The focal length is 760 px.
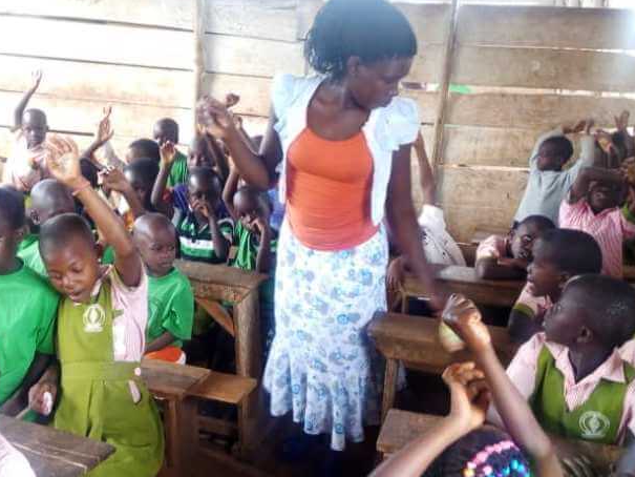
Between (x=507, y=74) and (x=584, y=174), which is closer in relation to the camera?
(x=584, y=174)

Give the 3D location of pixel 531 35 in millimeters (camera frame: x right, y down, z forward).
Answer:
(1534, -1468, 5713)

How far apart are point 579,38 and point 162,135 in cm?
305

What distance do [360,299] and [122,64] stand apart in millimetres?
4500

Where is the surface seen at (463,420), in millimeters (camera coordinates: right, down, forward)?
(257, 325, 1393)

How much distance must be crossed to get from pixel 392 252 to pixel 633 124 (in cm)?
295

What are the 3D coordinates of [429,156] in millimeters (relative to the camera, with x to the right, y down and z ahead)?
(851, -632, 5978)

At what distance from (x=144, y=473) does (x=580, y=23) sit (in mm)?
4760

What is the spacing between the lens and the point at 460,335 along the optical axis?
1.44 meters

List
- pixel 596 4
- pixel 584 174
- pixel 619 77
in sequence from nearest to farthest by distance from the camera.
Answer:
pixel 584 174 → pixel 619 77 → pixel 596 4

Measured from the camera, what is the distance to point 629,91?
5.57 m

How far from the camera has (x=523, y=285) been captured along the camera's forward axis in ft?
10.6

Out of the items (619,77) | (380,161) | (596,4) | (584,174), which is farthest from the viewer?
(596,4)

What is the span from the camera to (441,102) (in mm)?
5864

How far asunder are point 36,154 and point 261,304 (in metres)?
1.77

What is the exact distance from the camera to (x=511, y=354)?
2.48m

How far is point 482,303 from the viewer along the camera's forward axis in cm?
325

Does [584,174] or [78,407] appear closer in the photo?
[78,407]

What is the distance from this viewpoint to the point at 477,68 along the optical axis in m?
5.81

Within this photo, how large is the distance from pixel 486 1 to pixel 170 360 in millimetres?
10746

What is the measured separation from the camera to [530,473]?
1.49m

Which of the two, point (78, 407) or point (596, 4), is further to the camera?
point (596, 4)

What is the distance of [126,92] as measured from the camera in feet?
21.1
